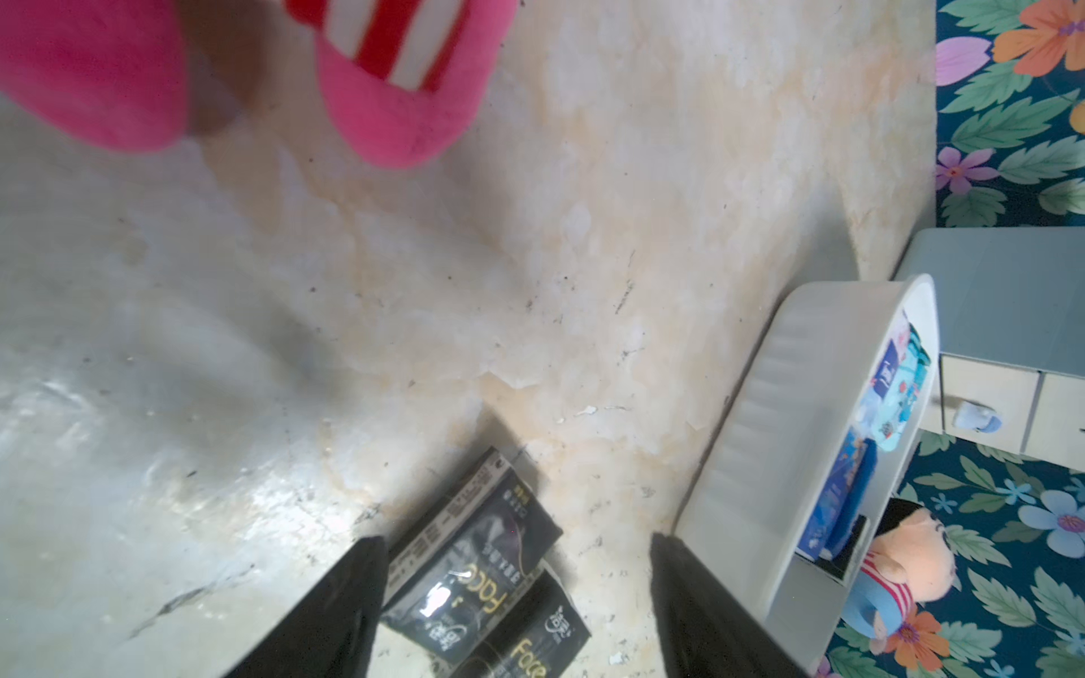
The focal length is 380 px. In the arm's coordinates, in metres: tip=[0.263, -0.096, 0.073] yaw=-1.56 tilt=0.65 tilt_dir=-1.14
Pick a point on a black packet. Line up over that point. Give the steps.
Black packet: pixel (533, 646)
Going straight down, the gripper lands at: (435, 452)
Gap right in the image: about 0.029 m
Gap up in the image: about -0.083 m
Image right, in the arm's axes = (cos(yaw), sin(yaw)) = (cos(-1.56), sin(-1.56)) = (0.011, -1.000)
Image up, in the arm's axes = (-sin(yaw), cos(yaw)) = (1.000, 0.011)
Move = gap right * image right + gap up * image up = 0.029 * (0.011, -1.000) + (-0.083) * (1.000, 0.011) = (-0.083, -0.030) m
Target = tip + move = (0.263, -0.096) + (-0.083, -0.030) = (0.180, -0.126) m
Length of the move = sqrt((-0.083)^2 + (-0.030)^2) = 0.088 m
Lined up before moving (within 0.02 m)? 0.088 >= 0.02, so no
